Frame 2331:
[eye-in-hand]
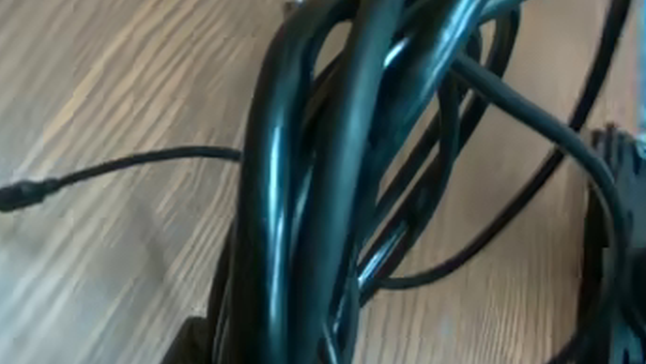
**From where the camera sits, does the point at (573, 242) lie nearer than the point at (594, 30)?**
yes

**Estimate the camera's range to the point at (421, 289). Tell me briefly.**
15.3 inches, roughly.

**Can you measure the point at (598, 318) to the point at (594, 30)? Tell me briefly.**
~12.1 inches

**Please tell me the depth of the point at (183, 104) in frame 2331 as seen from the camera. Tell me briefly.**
Close to 13.2 inches.

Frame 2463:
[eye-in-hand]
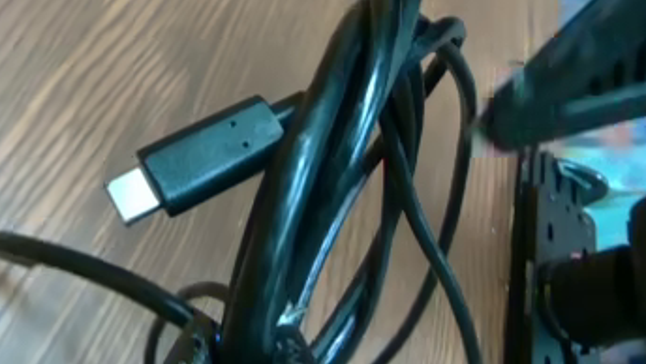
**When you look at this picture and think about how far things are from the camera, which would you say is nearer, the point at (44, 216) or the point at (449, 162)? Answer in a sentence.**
Pretty sure it's the point at (44, 216).

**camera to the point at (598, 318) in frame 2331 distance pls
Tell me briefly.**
Somewhere near 17.2 inches.

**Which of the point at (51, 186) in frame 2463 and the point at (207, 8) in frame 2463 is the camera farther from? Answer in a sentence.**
I'd go with the point at (207, 8) in frame 2463.

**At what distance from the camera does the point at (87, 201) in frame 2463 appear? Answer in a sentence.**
It's about 12.8 inches away.

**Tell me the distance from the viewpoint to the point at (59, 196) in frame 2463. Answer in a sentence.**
The point at (59, 196) in frame 2463 sits about 12.4 inches away.

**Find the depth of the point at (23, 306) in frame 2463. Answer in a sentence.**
That's 11.3 inches.

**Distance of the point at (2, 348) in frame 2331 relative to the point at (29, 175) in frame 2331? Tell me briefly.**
approx 3.1 inches

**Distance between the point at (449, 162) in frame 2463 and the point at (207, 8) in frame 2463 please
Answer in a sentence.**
They're about 9.2 inches apart.

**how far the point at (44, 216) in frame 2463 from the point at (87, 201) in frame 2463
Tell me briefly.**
Roughly 1.0 inches in a straight line.

